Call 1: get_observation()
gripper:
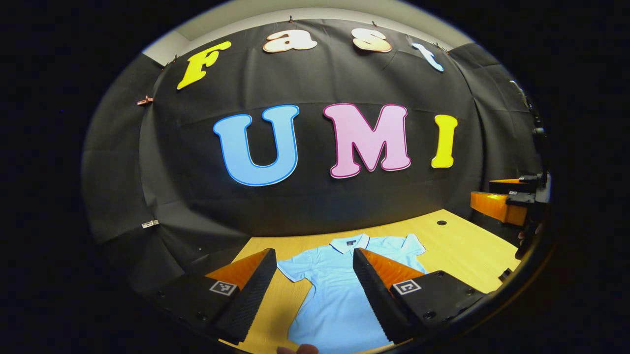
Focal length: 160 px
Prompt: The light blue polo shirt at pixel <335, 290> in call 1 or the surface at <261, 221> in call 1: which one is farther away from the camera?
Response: surface at <261, 221> in call 1

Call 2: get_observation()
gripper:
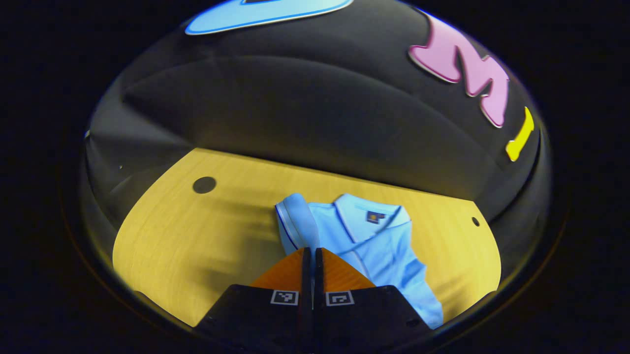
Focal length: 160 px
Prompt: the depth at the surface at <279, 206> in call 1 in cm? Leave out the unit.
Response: 61.5

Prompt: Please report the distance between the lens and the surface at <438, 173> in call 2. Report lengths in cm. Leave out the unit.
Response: 31.3

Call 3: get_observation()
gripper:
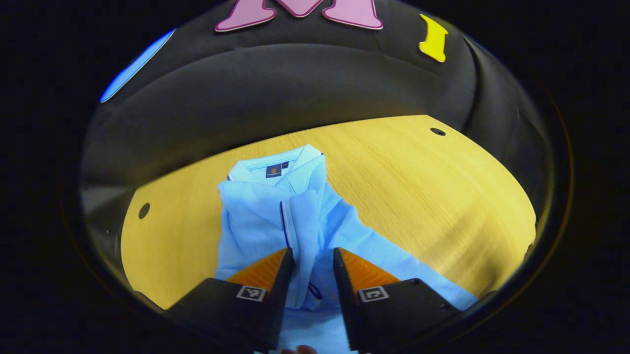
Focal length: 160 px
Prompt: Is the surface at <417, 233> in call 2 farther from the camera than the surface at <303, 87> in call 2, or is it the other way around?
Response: surface at <417, 233> in call 2

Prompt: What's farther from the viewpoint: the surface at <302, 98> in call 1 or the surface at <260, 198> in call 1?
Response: surface at <260, 198> in call 1

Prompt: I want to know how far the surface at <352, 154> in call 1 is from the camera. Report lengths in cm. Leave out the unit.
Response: 56.1

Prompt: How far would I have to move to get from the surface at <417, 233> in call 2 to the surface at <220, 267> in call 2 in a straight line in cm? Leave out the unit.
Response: 36.7

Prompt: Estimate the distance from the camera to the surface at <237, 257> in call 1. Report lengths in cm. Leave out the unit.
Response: 50.4

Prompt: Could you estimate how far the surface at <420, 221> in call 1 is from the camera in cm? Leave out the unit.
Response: 61.4

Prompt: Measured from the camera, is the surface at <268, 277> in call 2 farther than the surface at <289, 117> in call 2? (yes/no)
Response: No

